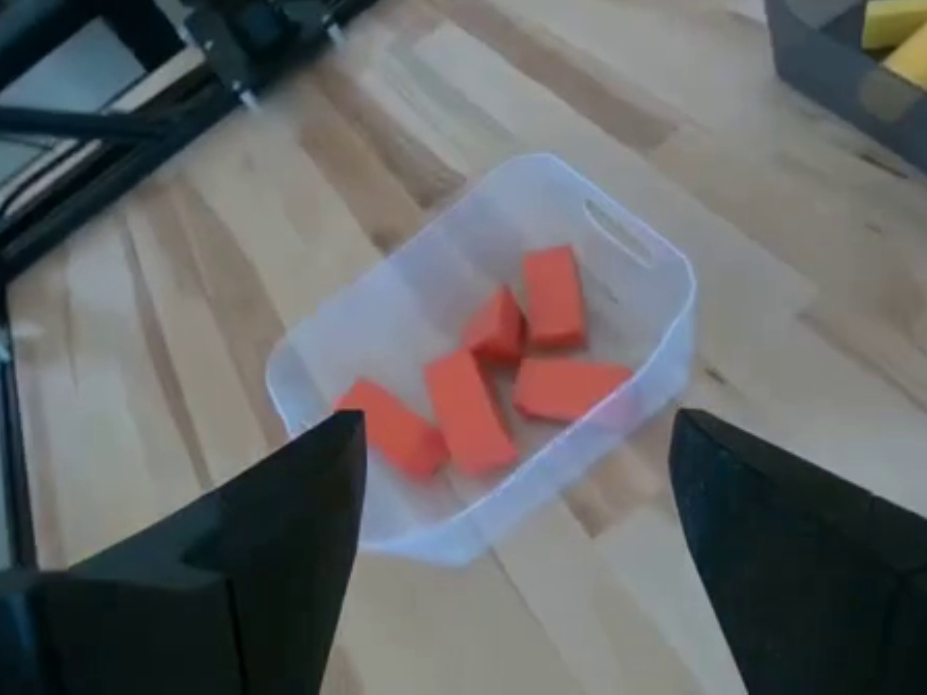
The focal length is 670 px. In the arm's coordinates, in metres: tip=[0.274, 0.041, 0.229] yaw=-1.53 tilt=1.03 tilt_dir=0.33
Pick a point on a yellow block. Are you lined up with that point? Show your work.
Yellow block: at (894, 13)
Where the gripper would land if lowered vertically: (720, 657)
Gap right in the picture ≈ 0.171 m
Gap up in the picture ≈ 0.326 m
Picture right, in the arm's axes = (cos(yaw), sin(yaw)) = (cos(-1.53), sin(-1.53)) = (0.041, -0.999)
Picture up, in the arm's axes = (-sin(yaw), cos(yaw)) = (0.999, 0.041)
Move = gap right × picture right + gap up × picture up = 0.171 × (0.041, -0.999) + 0.326 × (0.999, 0.041) = (0.333, -0.157) m
Target = tip + move = (0.274, 0.041) + (0.333, -0.157) = (0.607, -0.116) m
Length of the move = √(0.333² + (-0.157)²) = 0.368 m
Lined up (within 0.02 m)? 0.368 ≥ 0.02, so no
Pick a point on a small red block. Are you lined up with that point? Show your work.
Small red block: at (405, 438)
Where the gripper would land if lowered vertically: (720, 657)
Gap right in the picture ≈ -0.135 m
Gap up in the picture ≈ 0.111 m
Picture right, in the arm's axes = (cos(yaw), sin(yaw)) = (cos(-1.53), sin(-1.53)) = (0.041, -0.999)
Picture up, in the arm's axes = (-sin(yaw), cos(yaw)) = (0.999, 0.041)
Move = gap right × picture right + gap up × picture up = -0.135 × (0.041, -0.999) + 0.111 × (0.999, 0.041) = (0.105, 0.139) m
Target = tip + move = (0.274, 0.041) + (0.105, 0.139) = (0.379, 0.180) m
Length of the move = √(0.105² + 0.139²) = 0.174 m
Lined up (within 0.02 m)? 0.174 ≥ 0.02, so no
